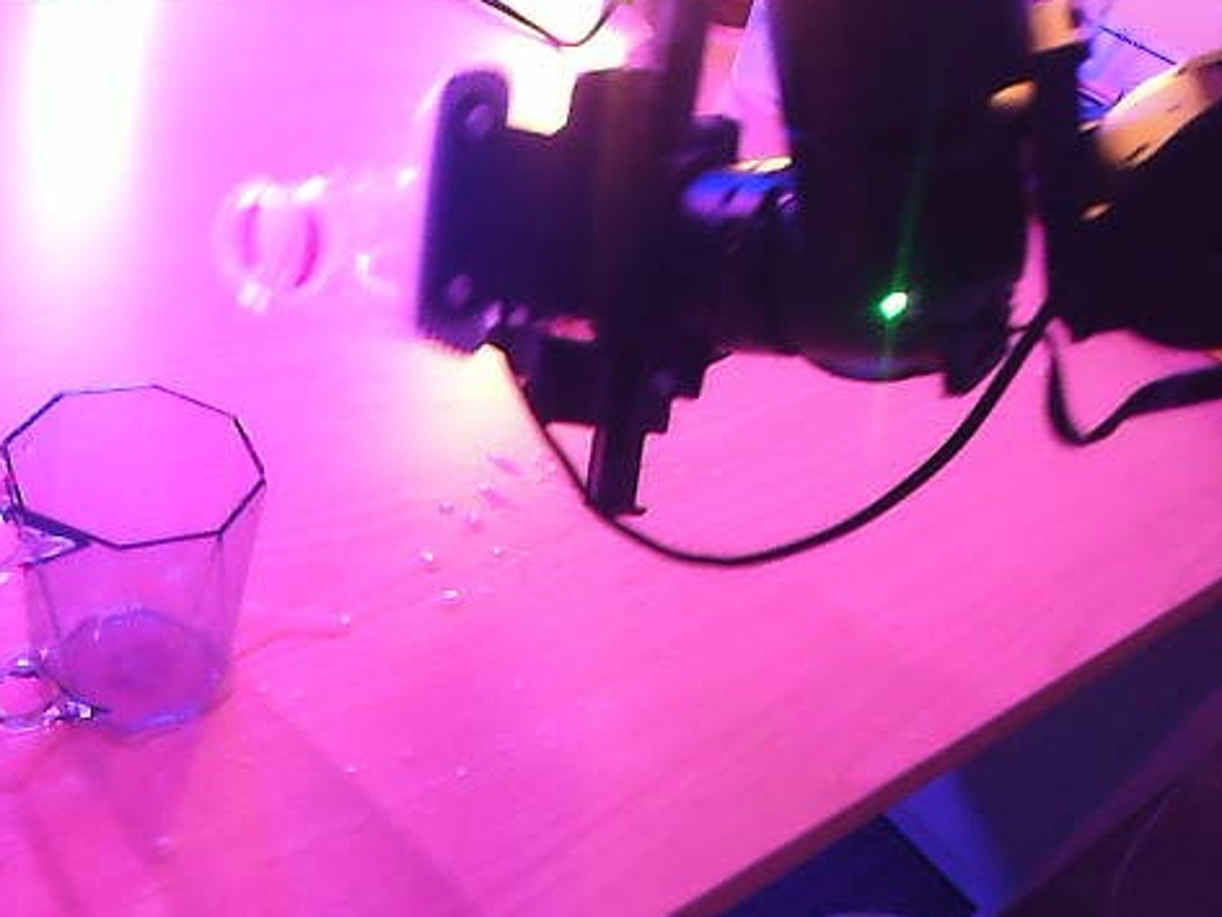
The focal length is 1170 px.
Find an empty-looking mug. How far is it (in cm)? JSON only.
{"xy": [128, 560], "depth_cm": 35.7}
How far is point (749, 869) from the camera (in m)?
0.444
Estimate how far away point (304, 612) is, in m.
0.490
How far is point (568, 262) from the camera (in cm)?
36.7
